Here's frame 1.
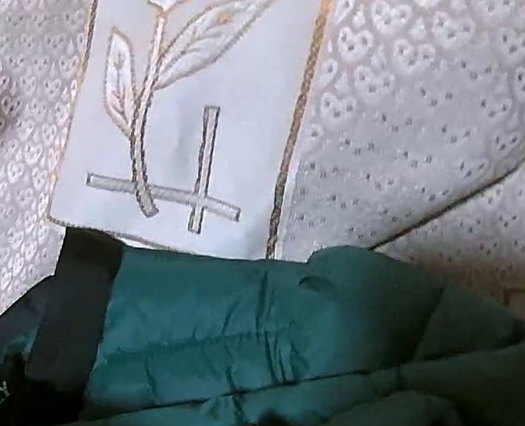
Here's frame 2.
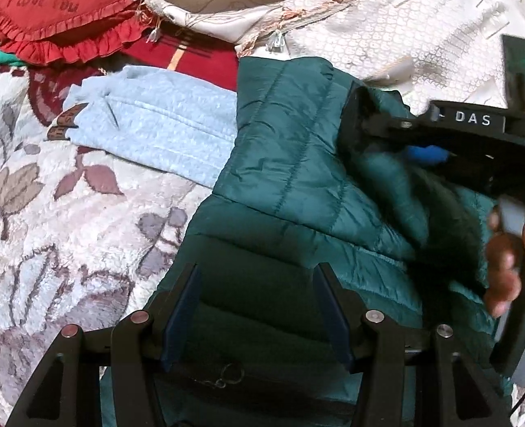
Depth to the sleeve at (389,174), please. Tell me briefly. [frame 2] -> Estimated at 18.7 cm.
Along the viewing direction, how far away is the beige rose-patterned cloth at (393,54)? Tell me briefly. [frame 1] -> 13.3 cm, roughly.
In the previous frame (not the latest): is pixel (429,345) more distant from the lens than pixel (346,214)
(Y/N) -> N
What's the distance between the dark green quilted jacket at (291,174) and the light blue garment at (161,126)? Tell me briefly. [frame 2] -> Around 14.4 cm.
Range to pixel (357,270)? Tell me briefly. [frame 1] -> 15.3 cm from the camera.
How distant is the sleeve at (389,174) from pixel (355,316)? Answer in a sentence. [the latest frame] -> It's about 14.6 cm.
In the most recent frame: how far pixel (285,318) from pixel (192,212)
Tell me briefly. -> About 11.5 cm apart.
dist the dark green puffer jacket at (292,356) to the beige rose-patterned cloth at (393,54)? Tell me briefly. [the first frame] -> About 10.9 cm.
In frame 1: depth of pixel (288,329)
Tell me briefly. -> 15.2 cm from the camera.
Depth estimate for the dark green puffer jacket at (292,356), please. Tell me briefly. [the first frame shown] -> About 14.6 cm from the camera.
